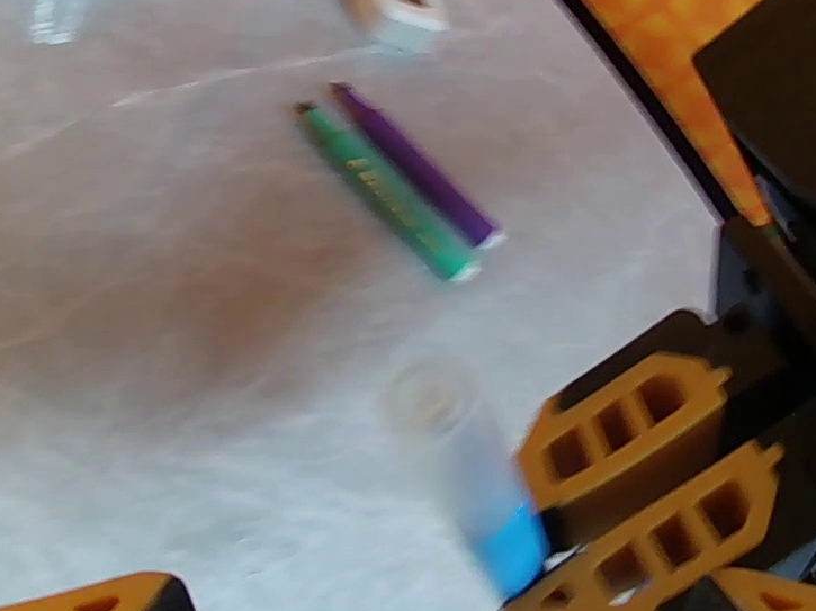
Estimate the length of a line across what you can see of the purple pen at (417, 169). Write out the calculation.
Real span ≈ 12.3 cm
Opposite edges: (331, 83), (493, 245)
Span in pixels = sqrt((493 - 331)^2 + (245 - 83)^2) = 229 px
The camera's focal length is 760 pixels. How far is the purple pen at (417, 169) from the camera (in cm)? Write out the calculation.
Depth = focal length * real span / span in pixels = 760 * 12.3 / 229 = 40.8 cm
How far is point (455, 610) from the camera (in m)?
0.29
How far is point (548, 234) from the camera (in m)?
0.47
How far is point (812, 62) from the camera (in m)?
0.09
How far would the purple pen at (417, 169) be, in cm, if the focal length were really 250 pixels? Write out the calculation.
Depth = focal length * real span / span in pixels = 250 * 12.3 / 229 = 13.4 cm
